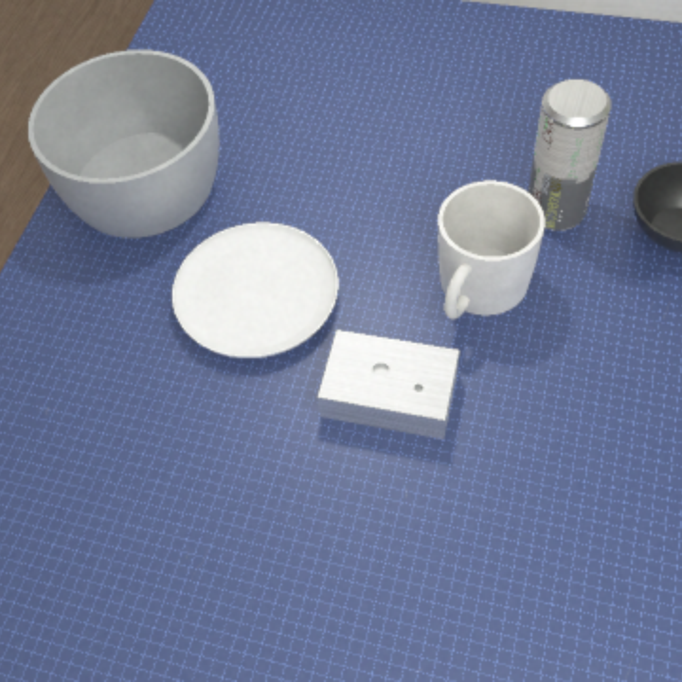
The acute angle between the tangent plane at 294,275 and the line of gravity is 90°.
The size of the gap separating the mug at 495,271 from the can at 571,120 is 34 mm.
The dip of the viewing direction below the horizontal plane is 56°.
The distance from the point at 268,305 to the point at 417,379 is 160 mm.
